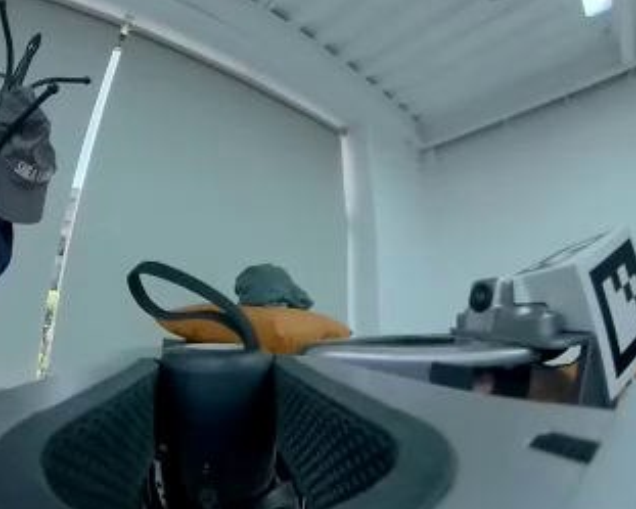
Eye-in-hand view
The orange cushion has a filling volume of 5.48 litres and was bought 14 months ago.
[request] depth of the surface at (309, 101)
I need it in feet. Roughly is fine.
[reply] approx. 7ft
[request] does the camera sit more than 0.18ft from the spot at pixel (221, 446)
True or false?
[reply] true
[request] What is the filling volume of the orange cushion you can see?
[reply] 5.48 litres
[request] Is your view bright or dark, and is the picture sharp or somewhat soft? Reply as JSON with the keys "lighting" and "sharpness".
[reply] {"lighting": "bright", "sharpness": "somewhat soft"}
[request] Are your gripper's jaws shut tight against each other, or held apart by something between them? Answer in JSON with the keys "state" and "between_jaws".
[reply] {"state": "held apart", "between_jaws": "a black cylindrical object with a strap loop"}
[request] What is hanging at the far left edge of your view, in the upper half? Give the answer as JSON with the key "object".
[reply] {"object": "grey cap with lettering on it"}
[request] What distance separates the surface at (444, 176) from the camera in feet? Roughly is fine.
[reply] approx. 10ft
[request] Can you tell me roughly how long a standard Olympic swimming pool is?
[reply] An Olympic swimming pool is 50 metres long.
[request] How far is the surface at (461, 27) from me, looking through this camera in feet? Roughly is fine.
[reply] approx. 6ft
